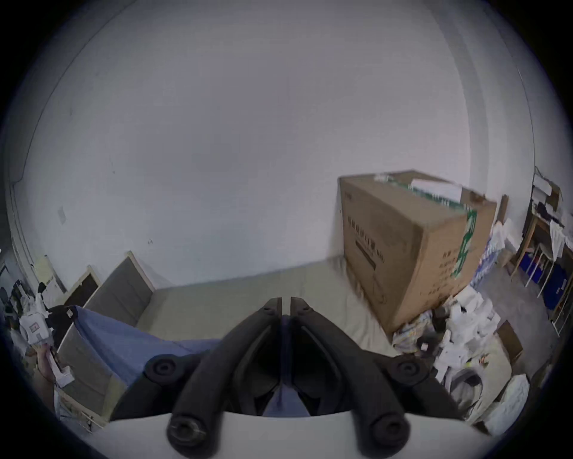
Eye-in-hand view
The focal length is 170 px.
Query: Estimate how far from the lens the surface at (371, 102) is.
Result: About 66.8 cm.
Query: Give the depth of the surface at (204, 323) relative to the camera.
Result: About 75.6 cm.
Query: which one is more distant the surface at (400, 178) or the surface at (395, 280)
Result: The surface at (400, 178).
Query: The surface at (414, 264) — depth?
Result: About 37.8 cm.
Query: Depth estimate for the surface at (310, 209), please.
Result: About 92.7 cm.
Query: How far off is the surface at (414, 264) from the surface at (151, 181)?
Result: About 125.9 cm.
